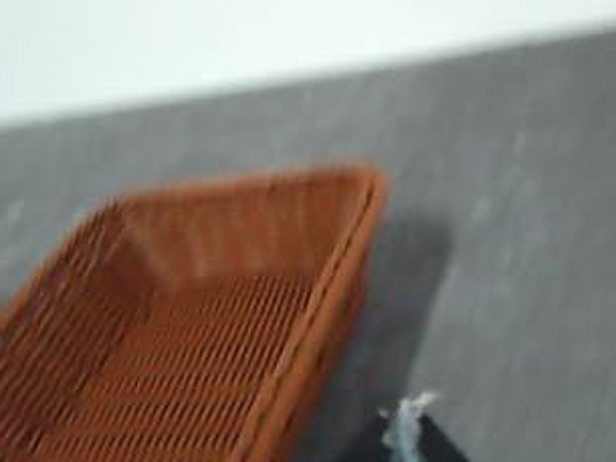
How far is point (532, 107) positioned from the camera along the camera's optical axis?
640mm

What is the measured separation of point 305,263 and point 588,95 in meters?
0.249

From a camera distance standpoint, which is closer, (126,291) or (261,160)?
(126,291)

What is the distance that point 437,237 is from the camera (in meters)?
0.540

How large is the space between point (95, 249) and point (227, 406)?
0.142 metres

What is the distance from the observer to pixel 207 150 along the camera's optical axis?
2.483ft

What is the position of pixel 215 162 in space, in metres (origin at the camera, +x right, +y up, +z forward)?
(-0.072, 0.054, 0.731)

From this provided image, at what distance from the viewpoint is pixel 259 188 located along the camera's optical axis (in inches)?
20.75

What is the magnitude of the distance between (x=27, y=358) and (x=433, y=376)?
0.683 feet

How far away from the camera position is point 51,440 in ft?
1.545

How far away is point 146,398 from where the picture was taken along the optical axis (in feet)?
1.572

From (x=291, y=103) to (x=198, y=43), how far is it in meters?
0.120

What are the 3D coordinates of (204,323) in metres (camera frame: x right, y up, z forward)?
(-0.057, -0.052, 0.519)

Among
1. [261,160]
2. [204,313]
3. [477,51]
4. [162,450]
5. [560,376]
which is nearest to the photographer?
[560,376]

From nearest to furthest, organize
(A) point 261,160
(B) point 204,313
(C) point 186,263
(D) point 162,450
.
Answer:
(D) point 162,450 < (B) point 204,313 < (C) point 186,263 < (A) point 261,160

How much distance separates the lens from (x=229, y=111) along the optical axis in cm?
81.2

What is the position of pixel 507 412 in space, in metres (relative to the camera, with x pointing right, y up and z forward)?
(0.090, -0.082, 0.400)

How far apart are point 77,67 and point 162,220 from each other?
15.57 inches

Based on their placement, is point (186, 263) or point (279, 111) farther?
point (279, 111)

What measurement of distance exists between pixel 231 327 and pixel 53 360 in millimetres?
92

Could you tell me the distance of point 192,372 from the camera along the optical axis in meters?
0.486

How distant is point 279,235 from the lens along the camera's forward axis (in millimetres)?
534

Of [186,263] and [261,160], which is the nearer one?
[186,263]
